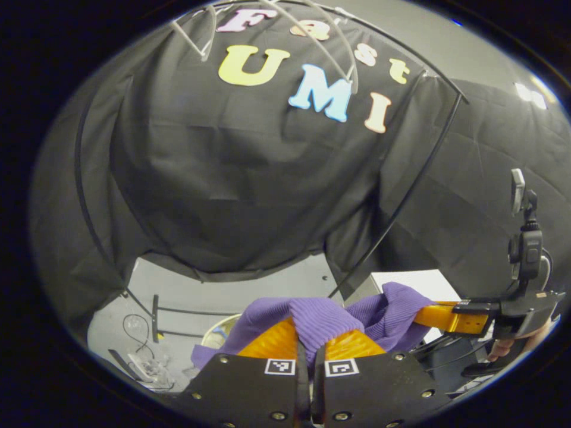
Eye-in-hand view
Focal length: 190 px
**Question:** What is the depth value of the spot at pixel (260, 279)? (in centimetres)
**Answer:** 112.7 cm

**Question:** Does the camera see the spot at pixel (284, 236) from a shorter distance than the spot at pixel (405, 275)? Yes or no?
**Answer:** No

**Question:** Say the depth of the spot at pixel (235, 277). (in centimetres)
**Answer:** 109.1 cm

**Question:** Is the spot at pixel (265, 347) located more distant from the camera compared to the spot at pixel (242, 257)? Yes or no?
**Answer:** No

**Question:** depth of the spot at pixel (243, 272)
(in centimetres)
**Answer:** 114.6 cm

